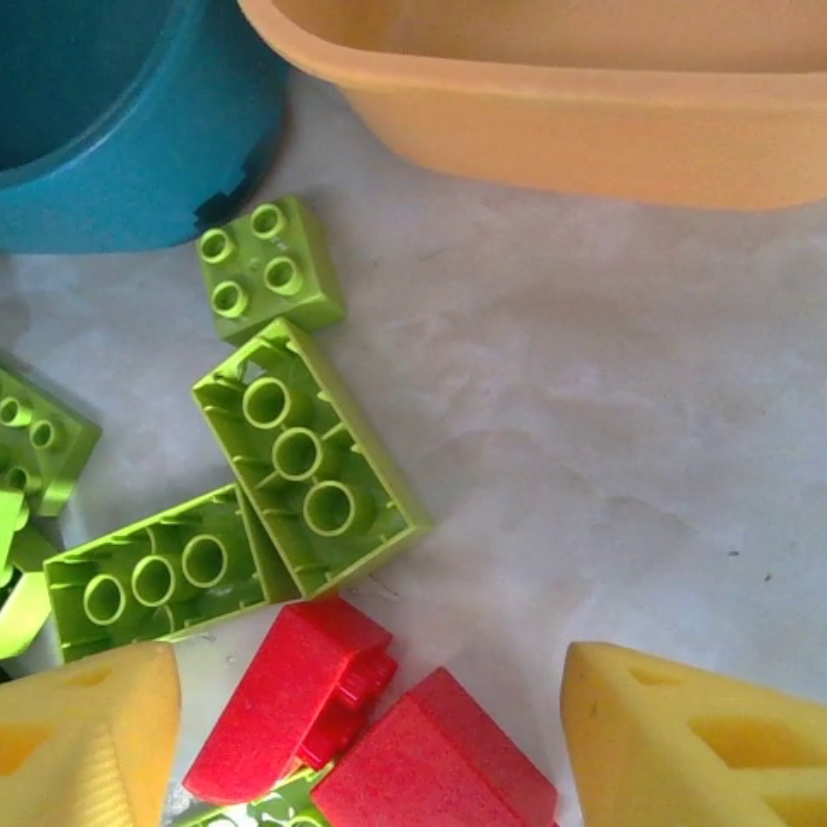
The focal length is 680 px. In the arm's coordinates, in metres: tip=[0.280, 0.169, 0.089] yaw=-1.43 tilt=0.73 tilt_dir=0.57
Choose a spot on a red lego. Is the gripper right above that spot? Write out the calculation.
Red lego: pixel (433, 762)
Spot straight below the gripper: (481, 625)
Error right in the picture: about -0.004 m
Error up in the picture: about -0.024 m
Picture right, in the arm's axes = (cos(yaw), sin(yaw)) = (cos(-1.43), sin(-1.43)) = (0.140, -0.990)
Picture up, in the arm's axes = (-sin(yaw), cos(yaw)) = (0.990, 0.140)
Move = error right * picture right + error up * picture up = -0.004 * (0.140, -0.990) + (-0.024) * (0.990, 0.140) = (-0.024, 0.001) m
New position = tip + move = (0.280, 0.169) + (-0.024, 0.001) = (0.256, 0.170) m
Distance to move = sqrt((-0.024)^2 + 0.001^2) = 0.024 m
Lined up (within 0.02 m)? 0.024 >= 0.02, so no
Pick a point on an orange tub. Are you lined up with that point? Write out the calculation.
Orange tub: pixel (743, 104)
Spot straight below the gripper: (481, 625)
Error right in the picture: about 0.056 m
Error up in the picture: about 0.085 m
Picture right, in the arm's axes = (cos(yaw), sin(yaw)) = (cos(-1.43), sin(-1.43)) = (0.140, -0.990)
Picture up, in the arm's axes = (-sin(yaw), cos(yaw)) = (0.990, 0.140)
Move = error right * picture right + error up * picture up = 0.056 * (0.140, -0.990) + 0.085 * (0.990, 0.140) = (0.092, -0.044) m
New position = tip + move = (0.280, 0.169) + (0.092, -0.044) = (0.372, 0.125) m
Distance to move = sqrt(0.092^2 + (-0.044)^2) = 0.102 m
Lined up (within 0.02 m)? 0.102 >= 0.02, so no
